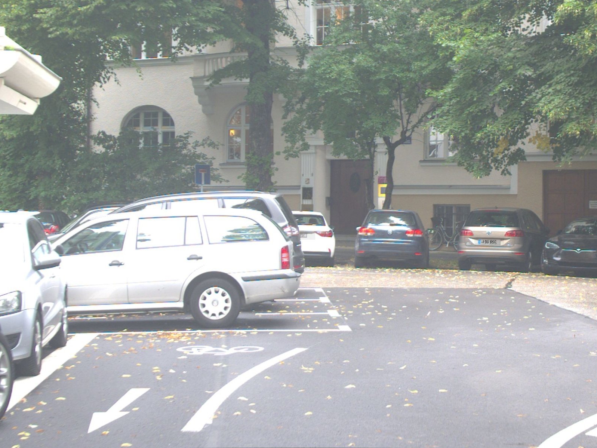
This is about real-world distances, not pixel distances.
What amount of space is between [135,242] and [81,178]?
78.5ft

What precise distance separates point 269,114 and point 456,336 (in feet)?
76.1

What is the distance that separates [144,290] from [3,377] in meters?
6.86

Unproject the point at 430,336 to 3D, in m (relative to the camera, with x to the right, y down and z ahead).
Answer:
(1.50, 1.28, 14.64)

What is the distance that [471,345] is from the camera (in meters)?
13.8

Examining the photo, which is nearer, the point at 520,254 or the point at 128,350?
the point at 128,350

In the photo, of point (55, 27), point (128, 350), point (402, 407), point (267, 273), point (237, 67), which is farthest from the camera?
point (237, 67)

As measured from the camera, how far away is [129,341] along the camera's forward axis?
15326 millimetres

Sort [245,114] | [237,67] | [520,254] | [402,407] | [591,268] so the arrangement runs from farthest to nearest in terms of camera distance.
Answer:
[245,114]
[237,67]
[520,254]
[591,268]
[402,407]

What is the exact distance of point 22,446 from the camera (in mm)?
7997

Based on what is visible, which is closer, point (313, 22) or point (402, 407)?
point (402, 407)

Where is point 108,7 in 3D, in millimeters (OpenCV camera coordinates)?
(-4548, -5158, 30631)

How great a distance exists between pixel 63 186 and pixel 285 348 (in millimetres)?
27031

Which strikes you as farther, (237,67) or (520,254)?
(237,67)

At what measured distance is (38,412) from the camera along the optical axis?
9.22 metres

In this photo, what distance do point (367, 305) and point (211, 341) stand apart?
5.14 metres

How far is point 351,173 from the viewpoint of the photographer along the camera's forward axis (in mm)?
43654

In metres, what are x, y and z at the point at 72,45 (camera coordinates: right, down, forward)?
(-6.14, -4.84, 34.77)

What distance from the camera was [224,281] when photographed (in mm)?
15542

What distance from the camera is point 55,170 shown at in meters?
40.4

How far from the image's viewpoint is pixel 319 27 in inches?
1680

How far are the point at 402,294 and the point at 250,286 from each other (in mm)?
6161

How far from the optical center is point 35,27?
33113mm
